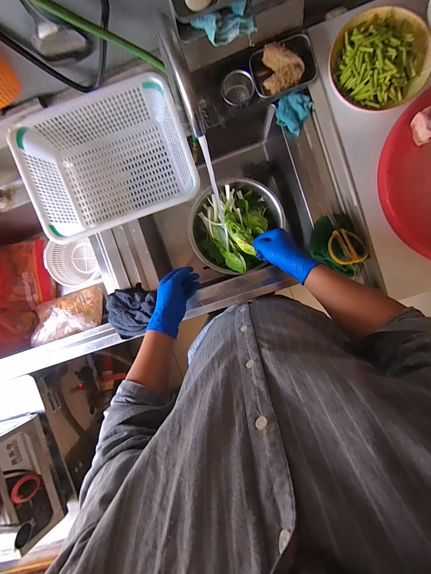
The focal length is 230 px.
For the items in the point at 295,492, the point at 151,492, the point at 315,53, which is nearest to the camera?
the point at 295,492

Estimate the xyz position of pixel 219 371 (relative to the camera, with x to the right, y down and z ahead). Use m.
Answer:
(0.004, 0.107, 0.302)

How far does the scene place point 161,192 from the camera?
0.638 m

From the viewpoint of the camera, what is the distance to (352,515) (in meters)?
0.143

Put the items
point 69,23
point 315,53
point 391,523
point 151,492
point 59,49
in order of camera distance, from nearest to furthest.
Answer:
1. point 391,523
2. point 151,492
3. point 69,23
4. point 59,49
5. point 315,53

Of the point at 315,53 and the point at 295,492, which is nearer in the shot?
the point at 295,492

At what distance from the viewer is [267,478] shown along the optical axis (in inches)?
6.93

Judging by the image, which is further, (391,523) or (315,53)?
(315,53)

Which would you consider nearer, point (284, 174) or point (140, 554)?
point (140, 554)

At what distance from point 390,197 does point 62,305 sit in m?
1.032

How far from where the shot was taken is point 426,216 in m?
0.507

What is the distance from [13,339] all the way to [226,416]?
3.239 feet

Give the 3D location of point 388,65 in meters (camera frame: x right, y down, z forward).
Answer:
(0.339, -0.439, 0.454)

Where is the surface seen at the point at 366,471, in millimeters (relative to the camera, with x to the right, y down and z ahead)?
(98, 120, 158)

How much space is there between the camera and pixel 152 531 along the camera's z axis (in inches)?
6.92

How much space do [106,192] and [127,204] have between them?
0.067 m

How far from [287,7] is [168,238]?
0.625 meters

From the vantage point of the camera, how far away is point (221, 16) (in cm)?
36.8

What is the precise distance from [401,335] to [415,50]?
1.923 ft

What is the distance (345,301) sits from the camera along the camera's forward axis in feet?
1.265

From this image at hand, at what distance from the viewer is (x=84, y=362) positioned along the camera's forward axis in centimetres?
95.3

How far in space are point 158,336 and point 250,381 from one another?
228 mm

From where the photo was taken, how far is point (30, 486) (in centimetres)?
62.1
